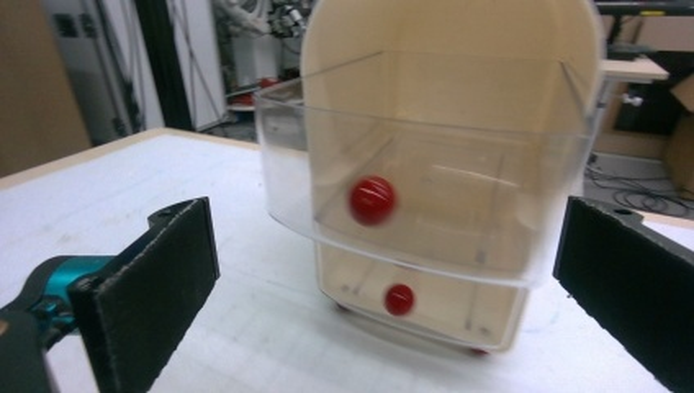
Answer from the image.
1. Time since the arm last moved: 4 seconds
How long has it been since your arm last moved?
It has been 4 seconds since my arm last moved.
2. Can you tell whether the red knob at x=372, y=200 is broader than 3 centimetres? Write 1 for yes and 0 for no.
0
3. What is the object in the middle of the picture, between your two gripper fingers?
It is a beige plastic container with a clear bin on its front and round red knobs.
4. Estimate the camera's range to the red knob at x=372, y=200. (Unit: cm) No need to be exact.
Roughly 12 centimetres.
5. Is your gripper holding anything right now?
No, the gripper is open and its fingers don't appear to be touching anything.
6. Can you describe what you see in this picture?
A beige and clear plastic container with red round knobs stands on a white table between two black gripper pads, with equipment, cables and a cardboard box in the background.
